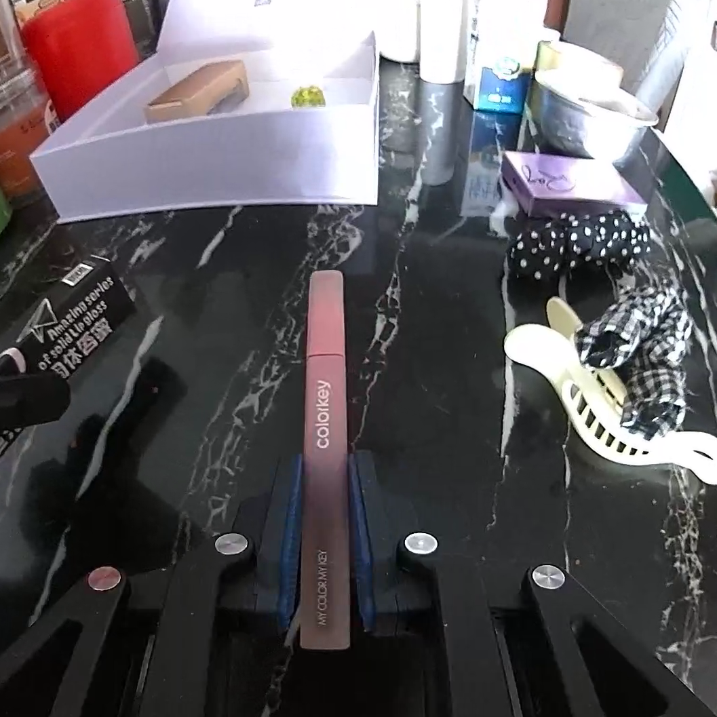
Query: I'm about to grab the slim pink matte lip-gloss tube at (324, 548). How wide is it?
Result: Somewhere near 1.3 cm.
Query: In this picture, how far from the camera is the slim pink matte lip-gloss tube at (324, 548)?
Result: 10.8 cm.
